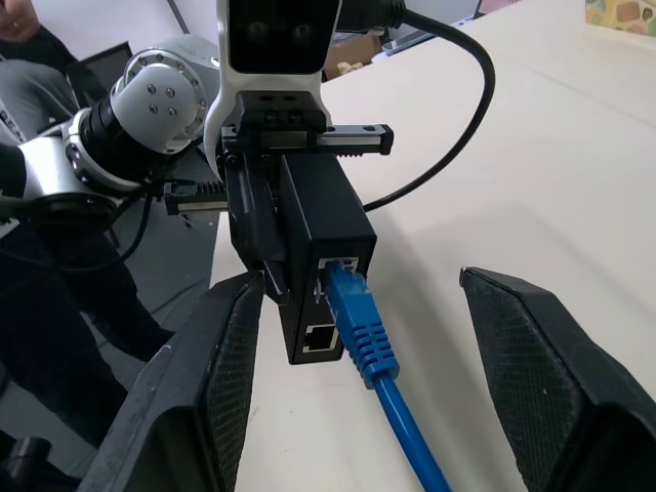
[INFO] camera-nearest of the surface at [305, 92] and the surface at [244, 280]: The surface at [244, 280].
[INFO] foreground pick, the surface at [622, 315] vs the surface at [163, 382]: The surface at [163, 382].
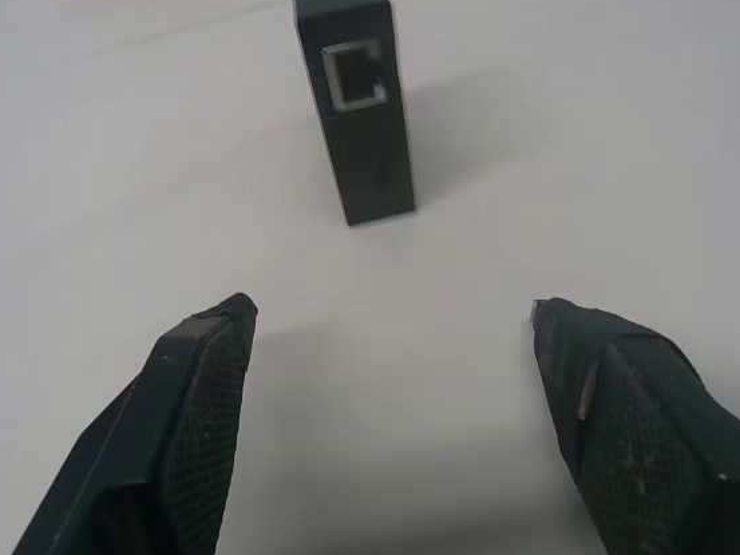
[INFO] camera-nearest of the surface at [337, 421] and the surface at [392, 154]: The surface at [337, 421].
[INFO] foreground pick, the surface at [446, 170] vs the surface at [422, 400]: The surface at [422, 400].
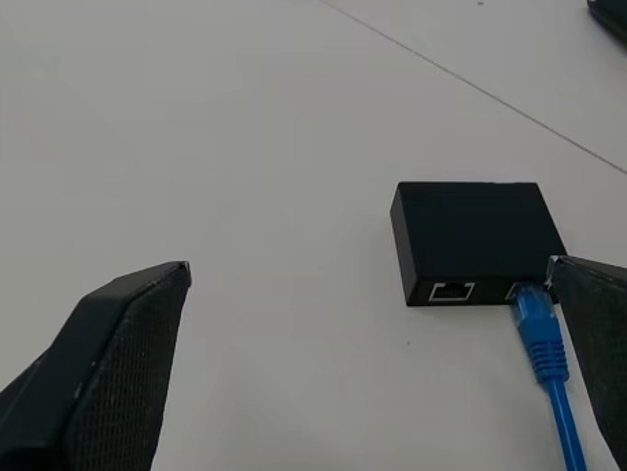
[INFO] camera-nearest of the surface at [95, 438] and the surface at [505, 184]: The surface at [95, 438].
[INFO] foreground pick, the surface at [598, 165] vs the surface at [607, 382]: The surface at [607, 382].
